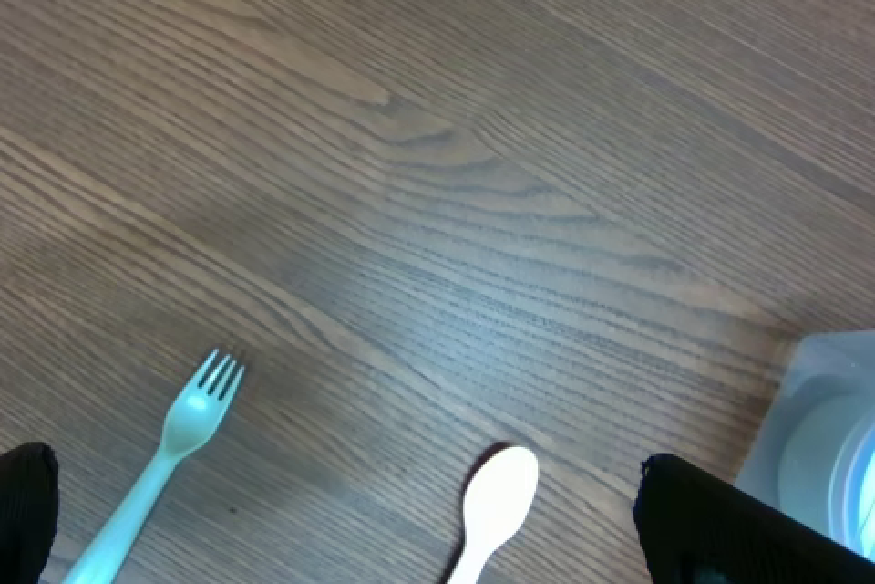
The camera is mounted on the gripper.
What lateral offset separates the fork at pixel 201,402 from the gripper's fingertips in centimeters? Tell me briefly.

For the fork at pixel 201,402: 7.5 centimetres left.

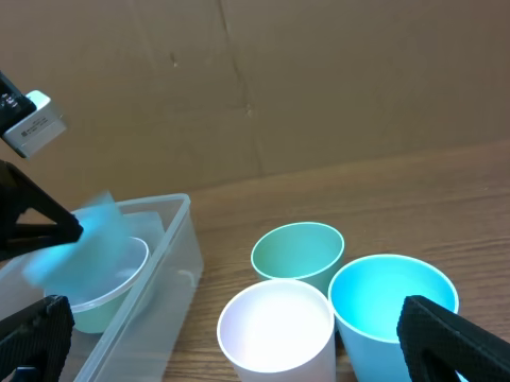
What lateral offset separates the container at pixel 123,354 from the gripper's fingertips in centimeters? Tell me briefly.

For the container at pixel 123,354: 7.8 centimetres left.

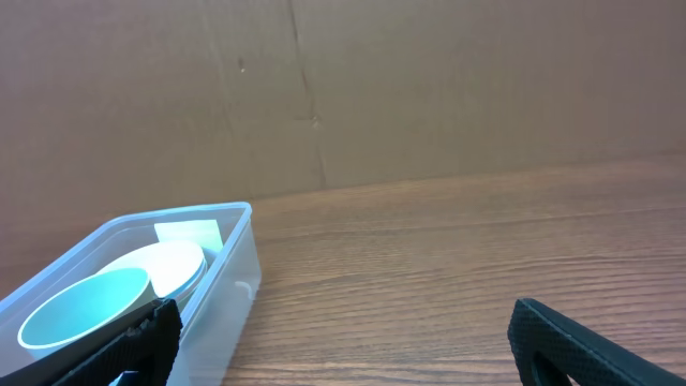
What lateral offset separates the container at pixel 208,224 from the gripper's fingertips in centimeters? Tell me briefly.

For the container at pixel 208,224: 16.0 centimetres left.

